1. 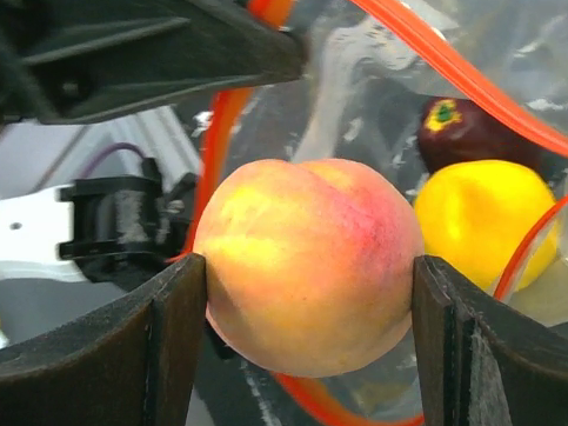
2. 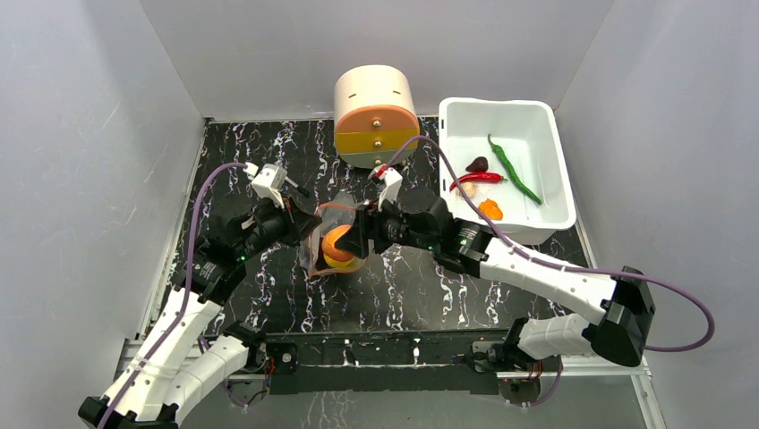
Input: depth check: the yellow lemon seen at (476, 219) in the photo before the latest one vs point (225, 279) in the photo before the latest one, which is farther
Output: The yellow lemon seen at (476, 219) in the photo before the latest one is deeper.
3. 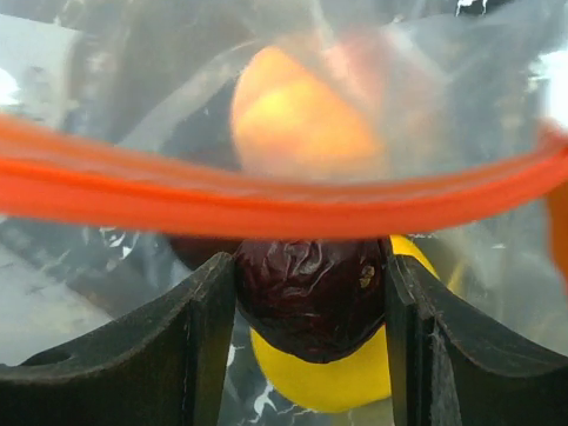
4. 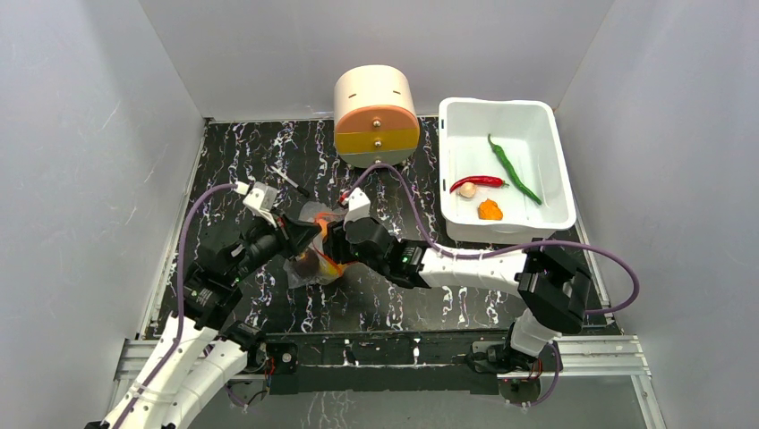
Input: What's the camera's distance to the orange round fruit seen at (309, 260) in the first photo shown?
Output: About 0.126 m.
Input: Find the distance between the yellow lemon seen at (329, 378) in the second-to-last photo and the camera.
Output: It's 0.194 m away.
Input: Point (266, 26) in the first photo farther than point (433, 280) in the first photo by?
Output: 0.029 m more distance.
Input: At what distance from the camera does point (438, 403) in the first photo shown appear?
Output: The camera is 0.115 m from point (438, 403) in the first photo shown.
